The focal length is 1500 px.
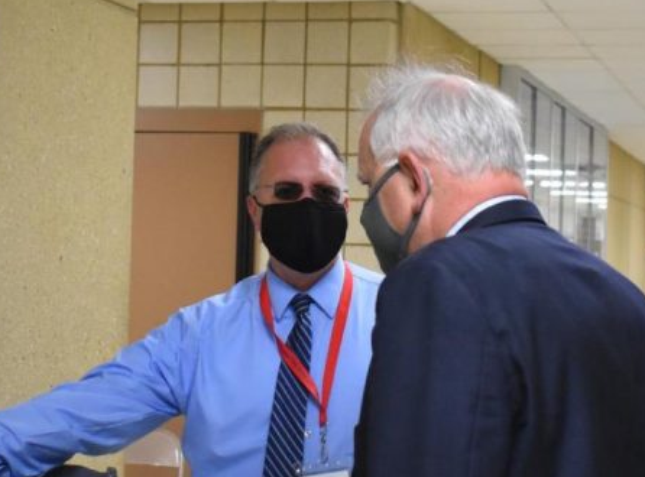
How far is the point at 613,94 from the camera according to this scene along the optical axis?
10.1 metres

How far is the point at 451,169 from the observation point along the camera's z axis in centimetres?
172

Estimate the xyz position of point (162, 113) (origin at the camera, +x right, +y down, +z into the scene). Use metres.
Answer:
(-0.74, -0.58, 6.92)

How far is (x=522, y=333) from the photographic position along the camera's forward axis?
1537 millimetres

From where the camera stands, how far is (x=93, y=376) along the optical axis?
2.49 metres

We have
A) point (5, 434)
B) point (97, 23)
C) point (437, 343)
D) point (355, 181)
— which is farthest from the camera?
point (355, 181)

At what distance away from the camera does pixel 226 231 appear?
22.3 feet

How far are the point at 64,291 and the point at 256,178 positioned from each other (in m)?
1.10

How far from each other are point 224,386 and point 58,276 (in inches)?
48.9

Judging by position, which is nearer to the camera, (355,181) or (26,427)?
(26,427)

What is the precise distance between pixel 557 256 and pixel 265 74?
17.4 feet

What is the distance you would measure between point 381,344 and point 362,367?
0.91 meters

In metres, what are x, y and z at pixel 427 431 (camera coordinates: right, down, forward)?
(0.10, 0.19, 1.50)

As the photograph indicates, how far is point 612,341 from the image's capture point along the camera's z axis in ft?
5.24

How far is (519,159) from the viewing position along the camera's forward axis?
174cm

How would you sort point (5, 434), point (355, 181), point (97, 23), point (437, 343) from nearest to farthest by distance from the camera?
point (437, 343) < point (5, 434) < point (97, 23) < point (355, 181)

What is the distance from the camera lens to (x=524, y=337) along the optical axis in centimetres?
154

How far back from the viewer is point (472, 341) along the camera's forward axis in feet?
4.97

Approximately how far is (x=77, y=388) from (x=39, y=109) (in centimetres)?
120

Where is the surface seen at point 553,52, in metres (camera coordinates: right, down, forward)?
(1.25, -1.01, 8.28)

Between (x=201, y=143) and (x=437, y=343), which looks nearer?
(x=437, y=343)

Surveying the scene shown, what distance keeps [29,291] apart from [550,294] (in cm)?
207

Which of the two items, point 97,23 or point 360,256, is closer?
point 97,23
